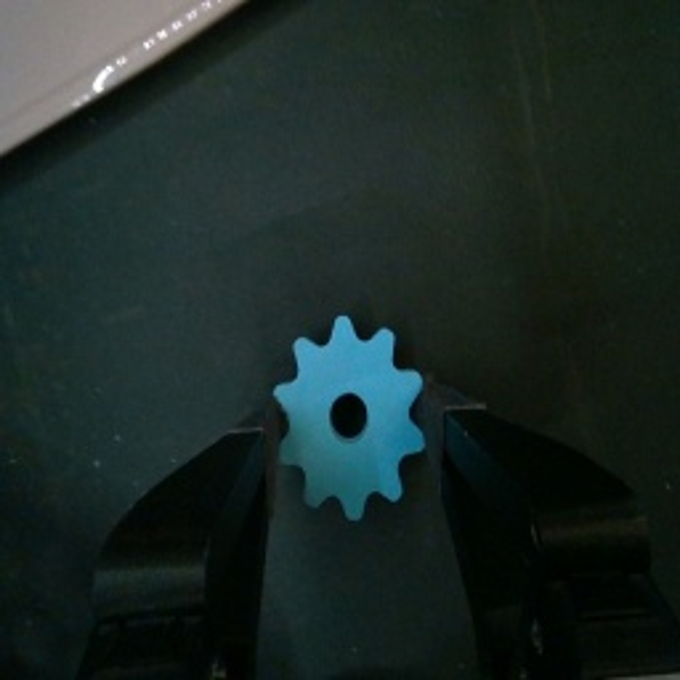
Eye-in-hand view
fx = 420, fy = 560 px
Not the pixel distance, the real one: how far is pixel (227, 357) from pixel (468, 54)? 4.7 inches
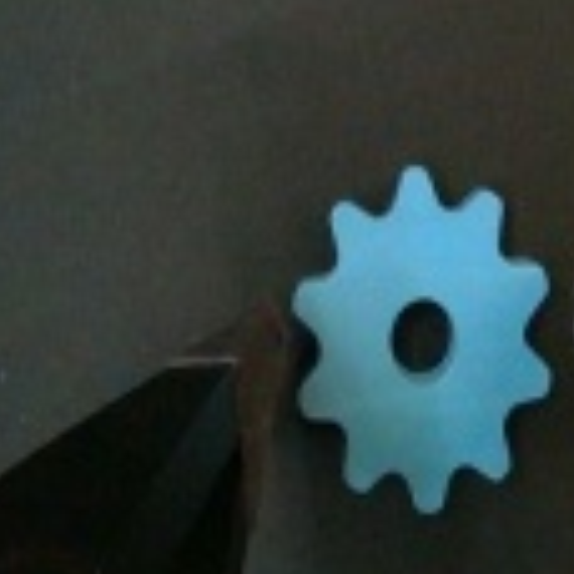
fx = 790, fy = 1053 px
Not the pixel distance, the real one: how far is pixel (319, 12) from the blue gear near (425, 334)? 2.0 inches
